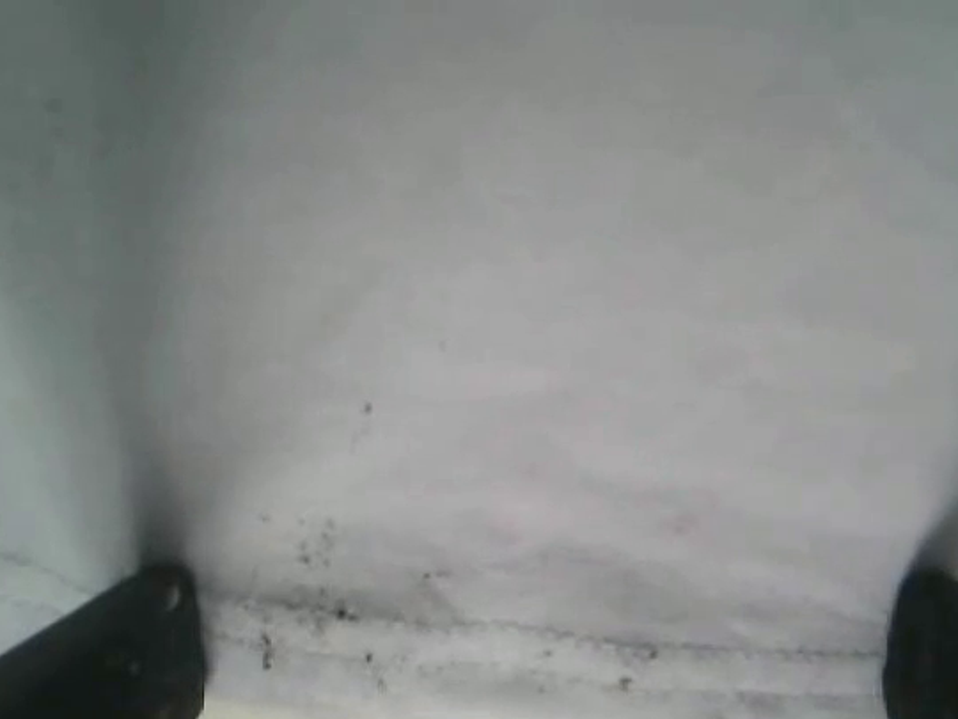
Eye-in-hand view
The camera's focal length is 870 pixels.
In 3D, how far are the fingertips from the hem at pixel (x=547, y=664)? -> Roughly 0.6 centimeters.
